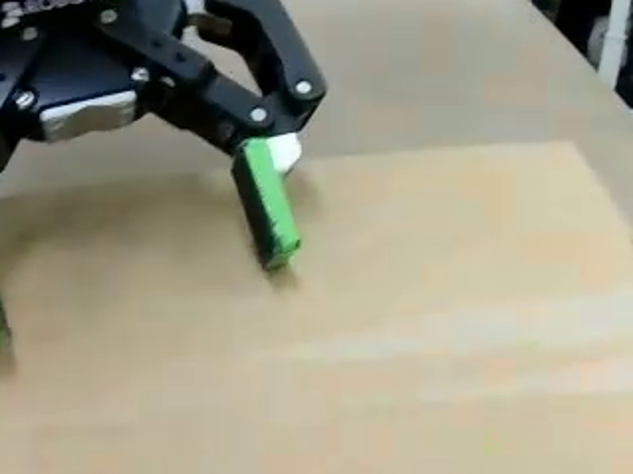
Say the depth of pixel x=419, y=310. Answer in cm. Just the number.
22.3
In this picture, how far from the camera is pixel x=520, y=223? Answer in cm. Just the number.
25.9
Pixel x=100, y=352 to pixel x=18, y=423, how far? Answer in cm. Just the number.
3.3
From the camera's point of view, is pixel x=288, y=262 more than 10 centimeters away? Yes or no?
Yes
